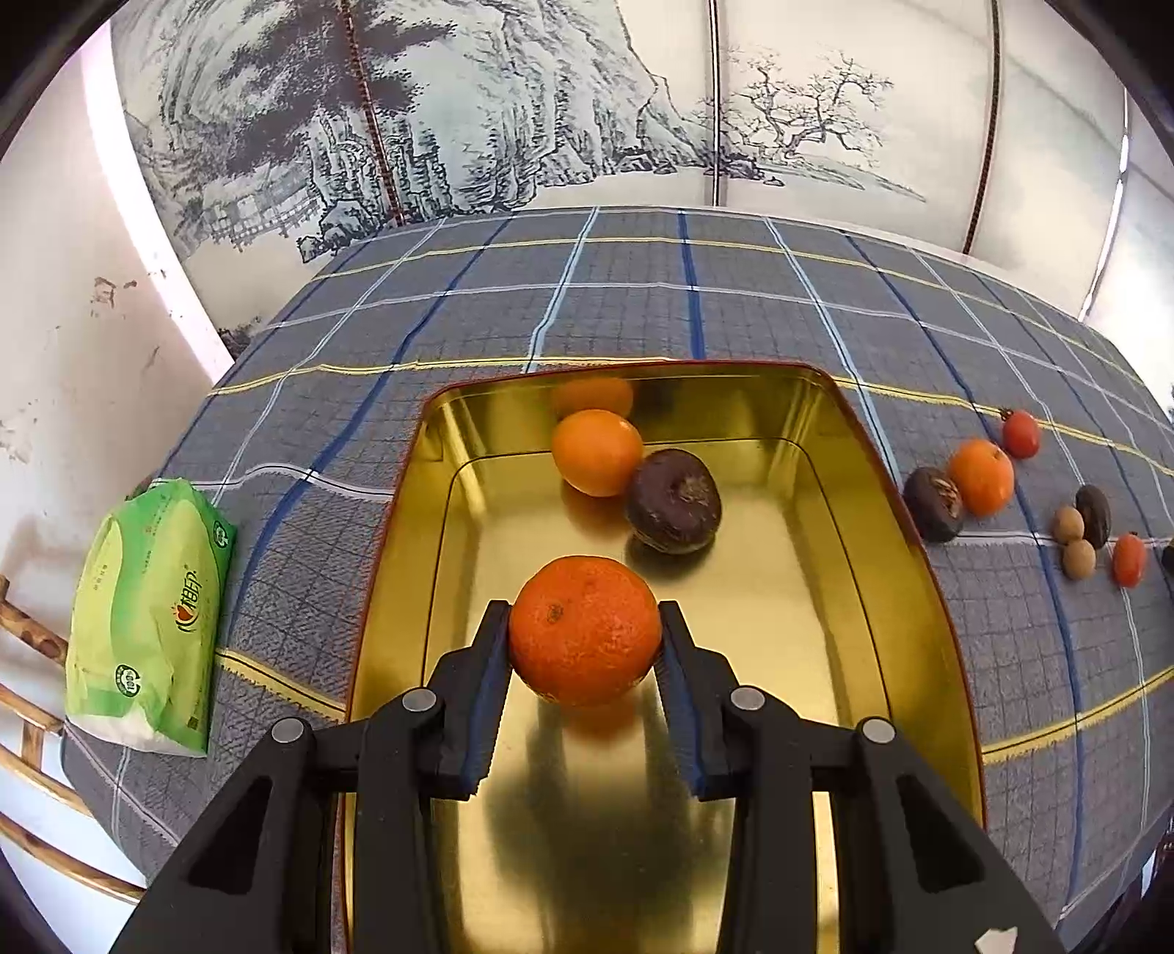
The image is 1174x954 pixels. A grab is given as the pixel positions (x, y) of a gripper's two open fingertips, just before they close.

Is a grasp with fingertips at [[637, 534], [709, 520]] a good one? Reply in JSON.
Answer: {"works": false, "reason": "too_narrow"}

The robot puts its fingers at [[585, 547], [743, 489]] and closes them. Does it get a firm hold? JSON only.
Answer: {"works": true}

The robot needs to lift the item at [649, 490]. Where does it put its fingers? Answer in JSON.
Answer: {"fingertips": [[599, 511], [744, 531]]}

